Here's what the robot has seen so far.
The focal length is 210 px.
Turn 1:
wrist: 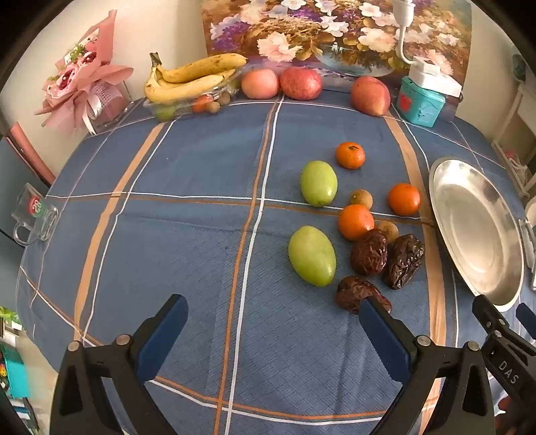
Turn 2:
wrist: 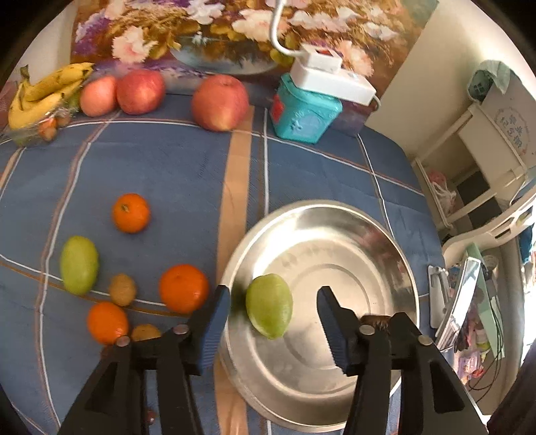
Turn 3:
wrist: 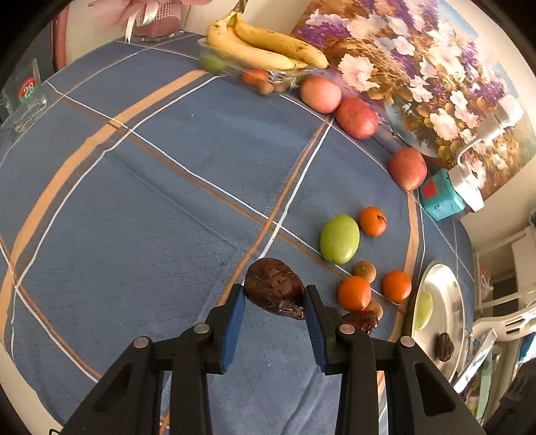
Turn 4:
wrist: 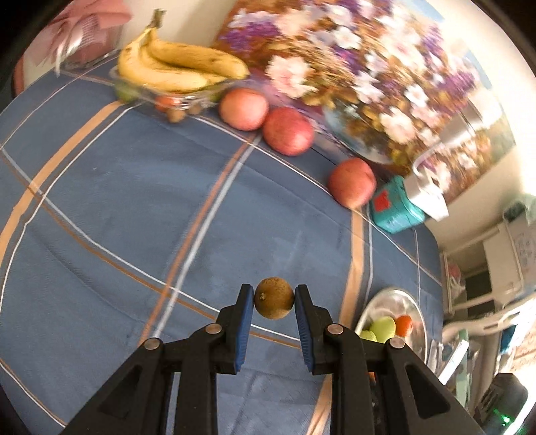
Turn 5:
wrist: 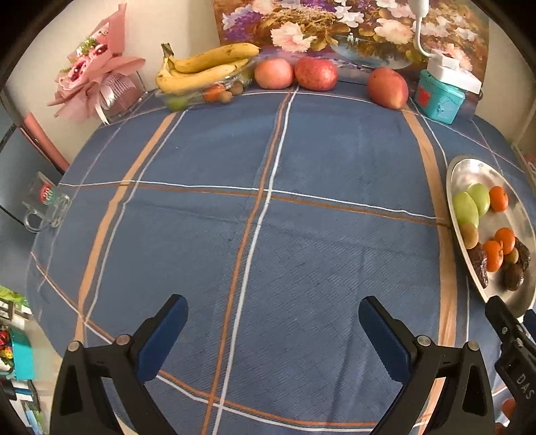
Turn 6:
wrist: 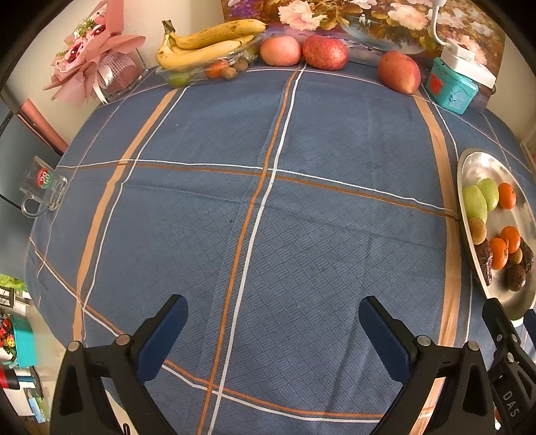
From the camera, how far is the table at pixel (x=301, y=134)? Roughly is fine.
Roughly 212mm.
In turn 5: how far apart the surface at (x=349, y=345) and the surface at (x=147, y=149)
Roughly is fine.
Roughly 394mm.
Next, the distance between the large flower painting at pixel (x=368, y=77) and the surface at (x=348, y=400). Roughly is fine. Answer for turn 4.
They're about 375mm apart.
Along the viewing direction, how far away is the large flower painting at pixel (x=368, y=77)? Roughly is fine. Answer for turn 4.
Maybe 227mm.
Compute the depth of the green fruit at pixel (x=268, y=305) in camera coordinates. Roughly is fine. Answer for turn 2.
Roughly 146mm.
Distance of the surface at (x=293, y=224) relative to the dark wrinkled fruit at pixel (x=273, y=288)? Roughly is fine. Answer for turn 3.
Close to 106mm.
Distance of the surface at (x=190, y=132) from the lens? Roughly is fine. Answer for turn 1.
About 299mm from the camera.
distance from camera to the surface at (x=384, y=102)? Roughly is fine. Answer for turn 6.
The camera is 218mm from the surface at (x=384, y=102).
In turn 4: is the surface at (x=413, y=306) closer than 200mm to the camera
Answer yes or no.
No
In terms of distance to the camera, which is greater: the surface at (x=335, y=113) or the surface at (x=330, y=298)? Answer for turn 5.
It would be the surface at (x=335, y=113).
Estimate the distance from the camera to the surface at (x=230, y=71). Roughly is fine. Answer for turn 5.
About 268mm from the camera.
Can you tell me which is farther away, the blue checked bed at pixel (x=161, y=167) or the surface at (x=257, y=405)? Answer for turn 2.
I think the blue checked bed at pixel (x=161, y=167).
